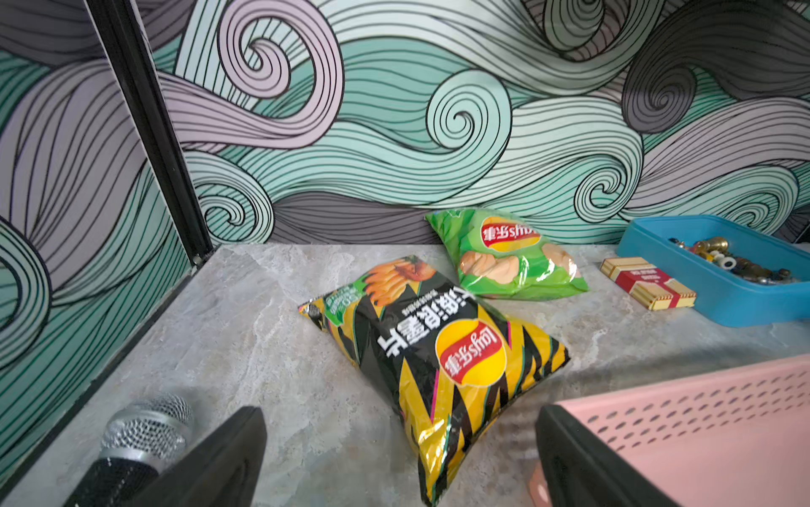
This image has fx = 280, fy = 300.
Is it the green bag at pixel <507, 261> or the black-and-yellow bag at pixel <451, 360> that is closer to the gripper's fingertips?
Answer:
the black-and-yellow bag
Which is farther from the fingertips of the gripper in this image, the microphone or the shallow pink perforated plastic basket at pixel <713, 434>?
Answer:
the shallow pink perforated plastic basket
